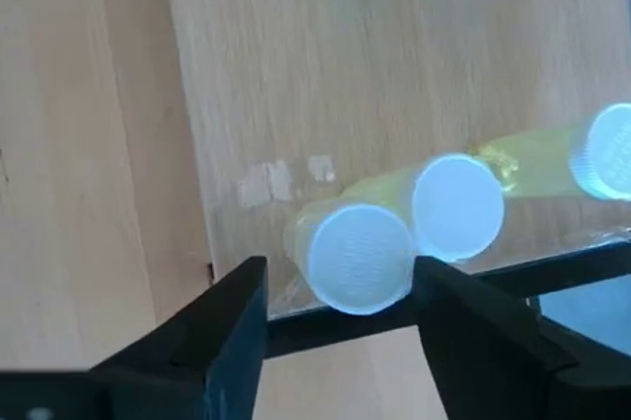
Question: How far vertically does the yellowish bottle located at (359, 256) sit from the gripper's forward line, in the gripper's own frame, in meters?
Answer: up by 0.007m

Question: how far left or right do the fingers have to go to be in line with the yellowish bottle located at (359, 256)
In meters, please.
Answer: right by 0.006m

